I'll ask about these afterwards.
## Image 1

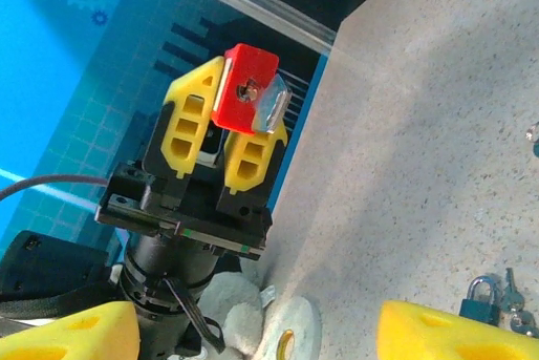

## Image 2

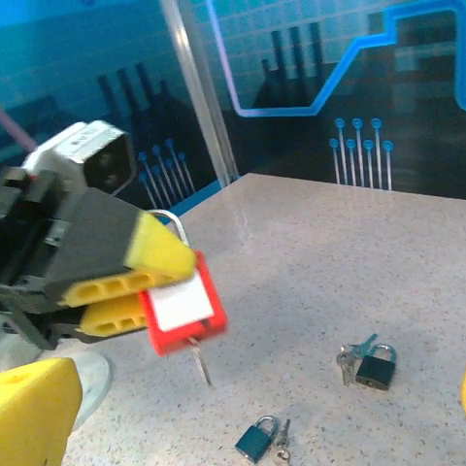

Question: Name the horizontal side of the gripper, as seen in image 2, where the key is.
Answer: Right

